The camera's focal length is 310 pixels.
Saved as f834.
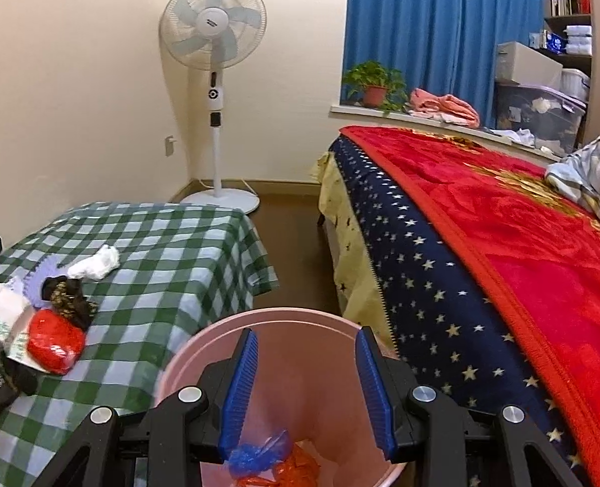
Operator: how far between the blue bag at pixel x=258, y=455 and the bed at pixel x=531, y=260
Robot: 44.4 cm
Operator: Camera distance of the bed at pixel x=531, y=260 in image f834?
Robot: 22.1 cm
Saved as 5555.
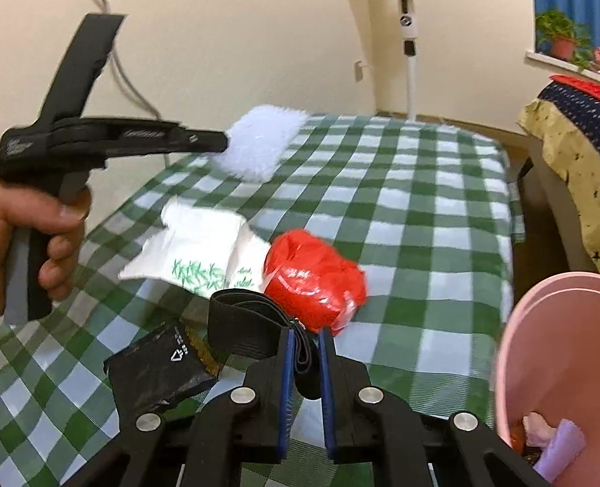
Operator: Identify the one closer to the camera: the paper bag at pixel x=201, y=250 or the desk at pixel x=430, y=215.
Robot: the paper bag
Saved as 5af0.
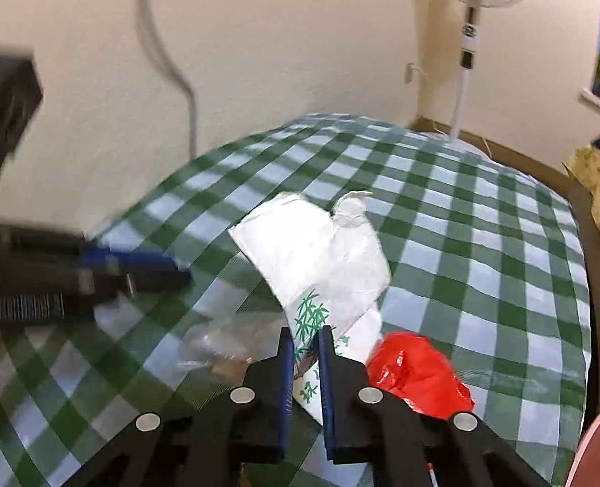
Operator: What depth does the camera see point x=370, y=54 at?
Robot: 68.5 cm
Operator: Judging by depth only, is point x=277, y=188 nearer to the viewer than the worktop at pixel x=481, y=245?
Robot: no
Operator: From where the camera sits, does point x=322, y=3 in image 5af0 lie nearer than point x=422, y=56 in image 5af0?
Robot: yes
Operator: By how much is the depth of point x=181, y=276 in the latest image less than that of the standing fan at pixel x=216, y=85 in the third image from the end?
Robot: 103.1 cm
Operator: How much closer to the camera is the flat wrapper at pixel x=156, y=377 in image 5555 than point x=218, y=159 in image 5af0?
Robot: 18.6 cm
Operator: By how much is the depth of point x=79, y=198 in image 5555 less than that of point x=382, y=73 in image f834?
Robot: 137.8 cm
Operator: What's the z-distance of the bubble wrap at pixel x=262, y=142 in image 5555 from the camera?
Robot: 25.5 cm
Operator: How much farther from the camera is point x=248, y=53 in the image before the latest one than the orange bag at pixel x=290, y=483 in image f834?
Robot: 20.1 cm
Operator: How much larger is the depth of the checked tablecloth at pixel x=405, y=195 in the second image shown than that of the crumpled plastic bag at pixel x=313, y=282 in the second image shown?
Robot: 11.5 cm
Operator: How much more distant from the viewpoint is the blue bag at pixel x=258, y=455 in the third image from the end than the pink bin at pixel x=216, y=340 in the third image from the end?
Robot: 5.6 cm
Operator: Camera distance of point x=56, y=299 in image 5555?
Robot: 16.3 cm
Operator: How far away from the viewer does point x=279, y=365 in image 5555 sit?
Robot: 8.7 cm
